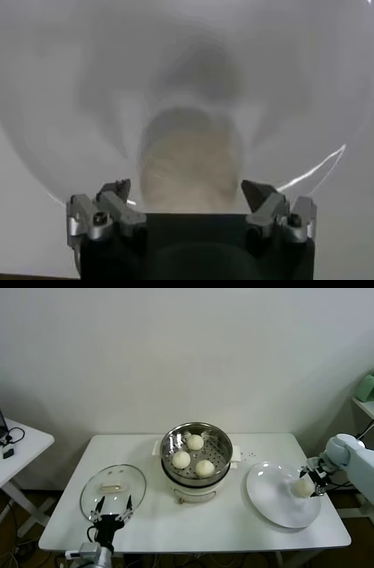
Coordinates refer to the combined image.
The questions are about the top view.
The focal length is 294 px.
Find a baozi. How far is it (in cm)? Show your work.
Pixel: (190, 164)
Endpoints: (139, 160), (240, 160)
Span in the image = 240 − 139 = 101 px
True span ≈ 9.1 cm
Depth = focal length × true span ÷ span in the image = 294 × 9.1 ÷ 101 = 26.5 cm
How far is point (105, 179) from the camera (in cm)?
25.2
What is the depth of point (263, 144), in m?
0.27
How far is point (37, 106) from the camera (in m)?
0.24
